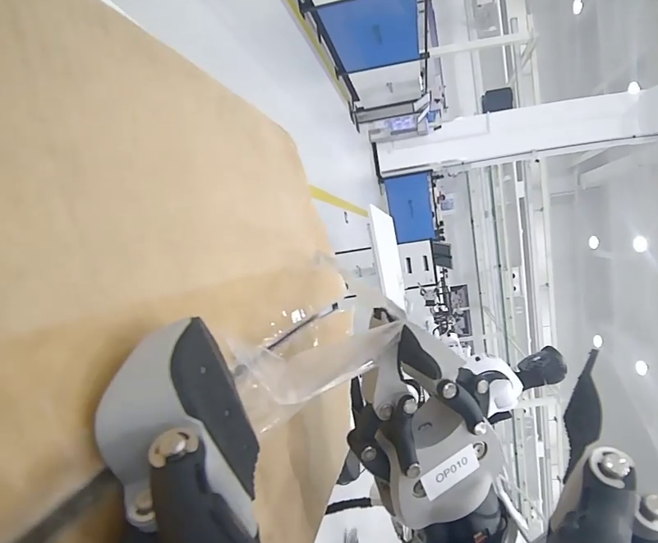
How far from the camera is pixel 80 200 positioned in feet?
0.355

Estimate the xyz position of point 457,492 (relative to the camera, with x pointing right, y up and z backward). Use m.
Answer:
(0.068, -0.118, -0.188)

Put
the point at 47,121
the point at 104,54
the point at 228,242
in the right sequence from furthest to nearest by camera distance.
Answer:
the point at 228,242 → the point at 104,54 → the point at 47,121

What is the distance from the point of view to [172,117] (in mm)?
154

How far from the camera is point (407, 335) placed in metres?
0.193

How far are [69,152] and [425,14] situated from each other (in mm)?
4744

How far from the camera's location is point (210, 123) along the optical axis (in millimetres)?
179

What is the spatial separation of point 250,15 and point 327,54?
2.285 m

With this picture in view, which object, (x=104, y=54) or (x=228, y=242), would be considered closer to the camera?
(x=104, y=54)

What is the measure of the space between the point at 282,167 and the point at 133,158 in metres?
0.120

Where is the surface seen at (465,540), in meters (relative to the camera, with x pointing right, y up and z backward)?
(0.075, -0.150, -0.190)

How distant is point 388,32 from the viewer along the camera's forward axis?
4304mm

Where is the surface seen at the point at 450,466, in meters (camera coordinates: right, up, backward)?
(0.063, -0.101, -0.186)

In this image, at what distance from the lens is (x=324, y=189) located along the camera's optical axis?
12.087ft

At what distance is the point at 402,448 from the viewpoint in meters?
0.184

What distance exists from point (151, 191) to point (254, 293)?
62 mm

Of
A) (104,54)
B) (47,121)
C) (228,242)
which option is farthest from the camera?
(228,242)

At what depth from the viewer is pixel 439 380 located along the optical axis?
190 millimetres

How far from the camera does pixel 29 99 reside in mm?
101

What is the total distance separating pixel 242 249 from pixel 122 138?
6.5 cm

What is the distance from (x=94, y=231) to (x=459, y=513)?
205mm
